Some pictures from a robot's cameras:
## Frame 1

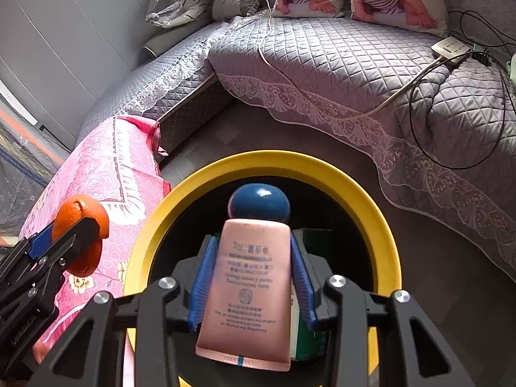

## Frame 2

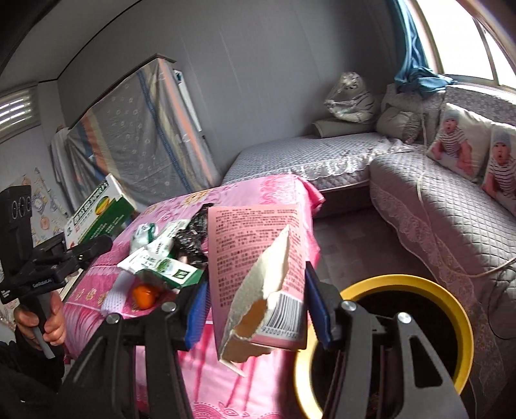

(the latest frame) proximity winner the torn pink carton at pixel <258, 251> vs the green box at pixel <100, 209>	torn pink carton
